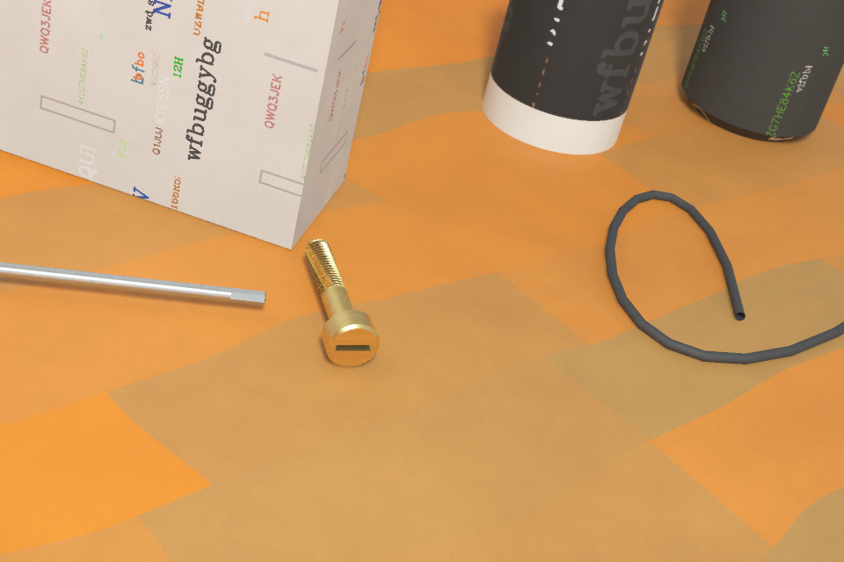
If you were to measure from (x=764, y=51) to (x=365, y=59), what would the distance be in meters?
0.197

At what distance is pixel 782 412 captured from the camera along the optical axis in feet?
1.288

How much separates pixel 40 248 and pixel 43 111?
2.03 inches

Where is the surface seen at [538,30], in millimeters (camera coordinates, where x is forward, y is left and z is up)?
(486, -44, 94)

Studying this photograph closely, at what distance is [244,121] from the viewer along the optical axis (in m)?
0.389

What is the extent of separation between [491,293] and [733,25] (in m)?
0.198

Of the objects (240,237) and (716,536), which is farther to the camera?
(240,237)

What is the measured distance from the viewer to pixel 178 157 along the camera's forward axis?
40.1cm

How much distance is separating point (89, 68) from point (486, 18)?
0.849 ft

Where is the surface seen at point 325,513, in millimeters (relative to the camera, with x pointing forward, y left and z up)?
(315, 23, -56)

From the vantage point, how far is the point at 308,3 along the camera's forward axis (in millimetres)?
364

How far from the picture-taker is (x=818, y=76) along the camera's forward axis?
0.540 metres

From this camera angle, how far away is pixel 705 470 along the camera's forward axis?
361 mm

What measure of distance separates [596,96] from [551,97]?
0.017 metres

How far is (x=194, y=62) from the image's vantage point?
0.383 m

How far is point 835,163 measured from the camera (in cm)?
55.6

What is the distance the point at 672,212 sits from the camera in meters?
0.485

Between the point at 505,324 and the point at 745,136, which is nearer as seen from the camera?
the point at 505,324

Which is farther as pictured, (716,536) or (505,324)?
(505,324)

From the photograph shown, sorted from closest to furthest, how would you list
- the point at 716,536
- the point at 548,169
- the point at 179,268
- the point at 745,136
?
1. the point at 716,536
2. the point at 179,268
3. the point at 548,169
4. the point at 745,136

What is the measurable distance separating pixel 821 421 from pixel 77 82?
0.819 feet

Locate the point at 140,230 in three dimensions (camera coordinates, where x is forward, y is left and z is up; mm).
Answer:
(399, 87, 16)

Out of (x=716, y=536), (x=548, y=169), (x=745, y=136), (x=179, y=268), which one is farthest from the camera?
(x=745, y=136)
